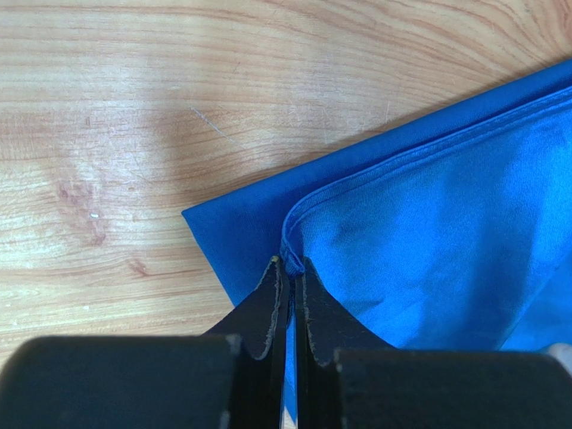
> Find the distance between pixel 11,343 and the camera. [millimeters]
Around 153 mm.
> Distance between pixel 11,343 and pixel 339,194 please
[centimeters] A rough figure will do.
Around 14 cm.
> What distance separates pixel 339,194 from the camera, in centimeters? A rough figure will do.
Around 16 cm.
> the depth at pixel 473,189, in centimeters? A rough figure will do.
Around 17 cm.
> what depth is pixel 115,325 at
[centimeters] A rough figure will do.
Around 16 cm.
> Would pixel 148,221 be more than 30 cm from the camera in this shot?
No.
